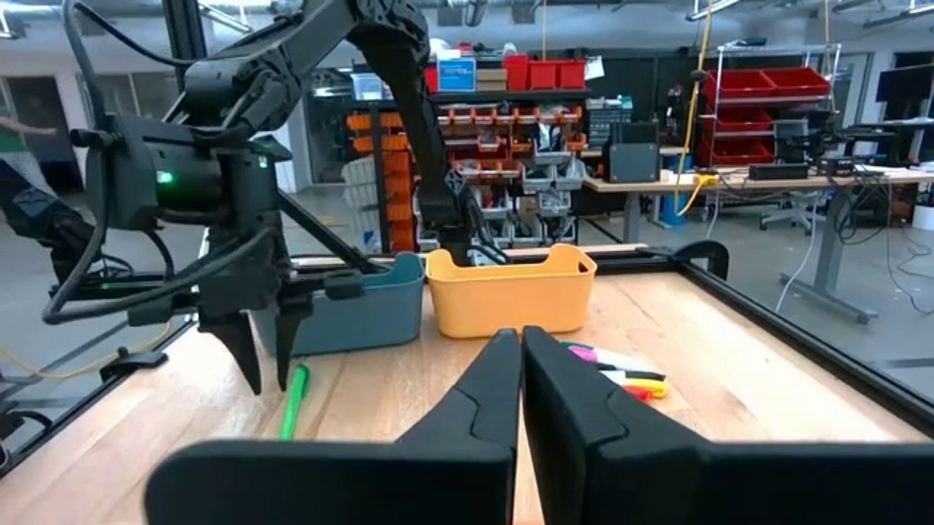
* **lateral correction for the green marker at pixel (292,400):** left
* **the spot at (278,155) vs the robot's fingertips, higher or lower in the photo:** higher
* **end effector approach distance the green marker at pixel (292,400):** 10.8 inches
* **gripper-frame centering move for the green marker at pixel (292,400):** left: 7.0 inches and down: 8.7 inches
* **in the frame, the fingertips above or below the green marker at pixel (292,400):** above
